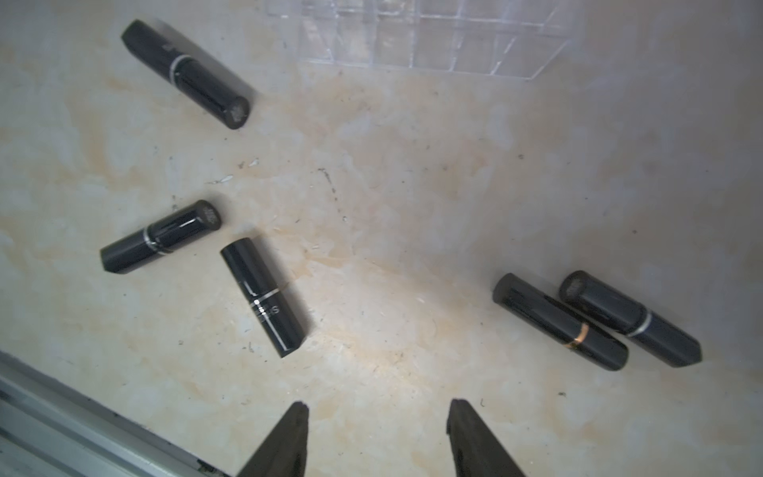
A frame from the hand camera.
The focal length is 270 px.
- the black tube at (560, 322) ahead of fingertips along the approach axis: 5.9cm.
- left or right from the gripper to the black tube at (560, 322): Right.
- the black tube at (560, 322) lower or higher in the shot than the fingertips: Higher.
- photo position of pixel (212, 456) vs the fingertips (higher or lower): Lower.
